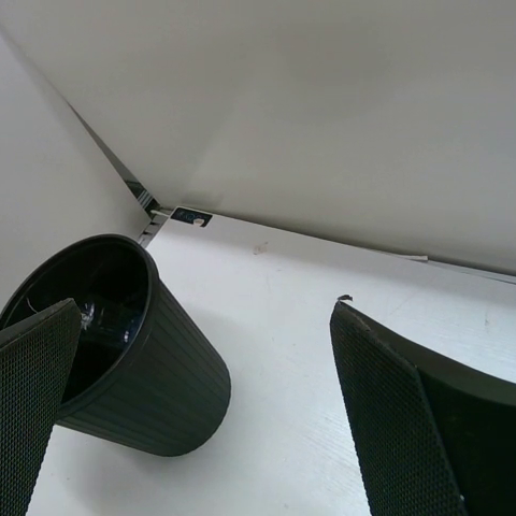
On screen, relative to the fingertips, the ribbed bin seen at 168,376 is lower.
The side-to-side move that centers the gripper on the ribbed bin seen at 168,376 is 0.06 metres left.
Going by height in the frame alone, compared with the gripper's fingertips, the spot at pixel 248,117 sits higher.
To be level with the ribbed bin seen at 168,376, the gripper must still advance 0.13 metres.
